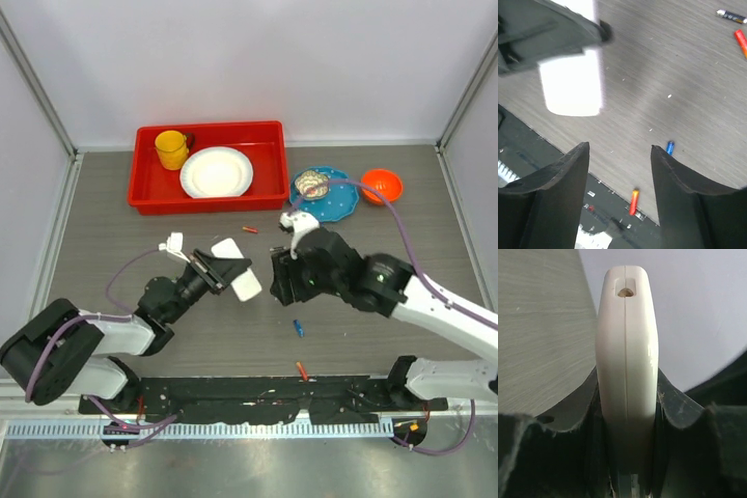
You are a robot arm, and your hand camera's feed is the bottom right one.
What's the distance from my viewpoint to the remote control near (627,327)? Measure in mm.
I'd say 73 millimetres.
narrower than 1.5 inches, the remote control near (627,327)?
Yes
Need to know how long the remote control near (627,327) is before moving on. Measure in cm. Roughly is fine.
I'd put the remote control near (627,327) at 7 centimetres.
